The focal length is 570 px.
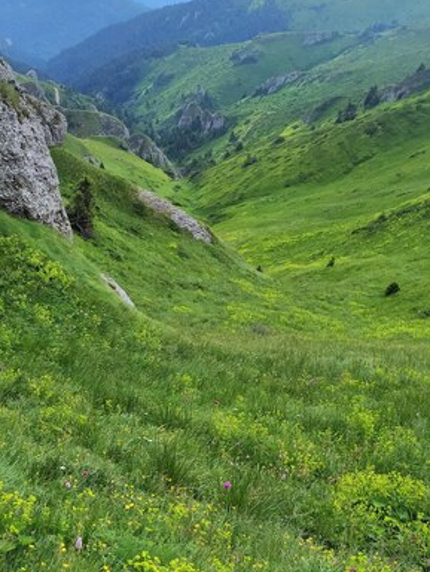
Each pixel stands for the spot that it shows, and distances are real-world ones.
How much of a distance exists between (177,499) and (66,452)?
1.85 metres

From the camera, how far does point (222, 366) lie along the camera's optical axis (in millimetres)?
17850

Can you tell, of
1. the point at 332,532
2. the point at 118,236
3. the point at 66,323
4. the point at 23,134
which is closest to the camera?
the point at 332,532

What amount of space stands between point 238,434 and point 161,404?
212 centimetres

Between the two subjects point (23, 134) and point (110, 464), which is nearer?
point (110, 464)

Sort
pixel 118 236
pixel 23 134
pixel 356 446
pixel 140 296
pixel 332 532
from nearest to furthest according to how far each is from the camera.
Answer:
pixel 332 532, pixel 356 446, pixel 23 134, pixel 140 296, pixel 118 236

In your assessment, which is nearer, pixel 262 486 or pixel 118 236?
pixel 262 486

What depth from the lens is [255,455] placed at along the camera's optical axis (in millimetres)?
10584

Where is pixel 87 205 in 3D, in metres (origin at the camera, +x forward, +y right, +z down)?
(39.01, -8.96, -5.61)

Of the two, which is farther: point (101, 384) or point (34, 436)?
point (101, 384)

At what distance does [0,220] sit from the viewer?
2334 cm

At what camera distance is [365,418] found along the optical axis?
525 inches

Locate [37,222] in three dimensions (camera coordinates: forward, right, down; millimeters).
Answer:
(26606, -8488, -3060)

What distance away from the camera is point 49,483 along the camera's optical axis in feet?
23.1

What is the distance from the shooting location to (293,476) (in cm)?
1001

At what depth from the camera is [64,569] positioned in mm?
4511

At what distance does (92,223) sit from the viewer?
132 ft

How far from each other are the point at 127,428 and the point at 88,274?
15.4 meters

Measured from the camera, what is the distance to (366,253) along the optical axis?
8056 cm

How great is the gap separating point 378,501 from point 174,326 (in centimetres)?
2117

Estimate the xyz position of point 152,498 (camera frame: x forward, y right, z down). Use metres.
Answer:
(7.29, -0.81, 2.75)

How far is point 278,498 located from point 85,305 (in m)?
14.2

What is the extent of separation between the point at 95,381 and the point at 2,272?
859 cm
